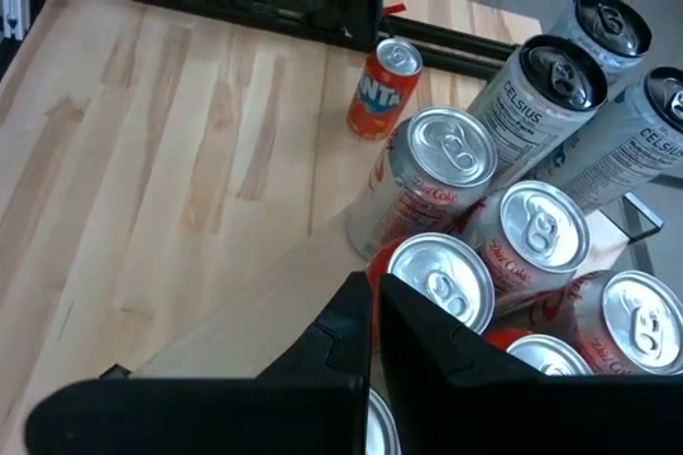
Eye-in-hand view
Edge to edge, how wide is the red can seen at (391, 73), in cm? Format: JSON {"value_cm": 6.0}
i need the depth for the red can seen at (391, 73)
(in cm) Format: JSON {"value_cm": 44.7}
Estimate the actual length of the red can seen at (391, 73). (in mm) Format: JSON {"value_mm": 124}
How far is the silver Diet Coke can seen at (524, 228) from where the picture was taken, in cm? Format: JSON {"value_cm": 21.6}
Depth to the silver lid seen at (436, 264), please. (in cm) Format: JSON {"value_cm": 19.4}
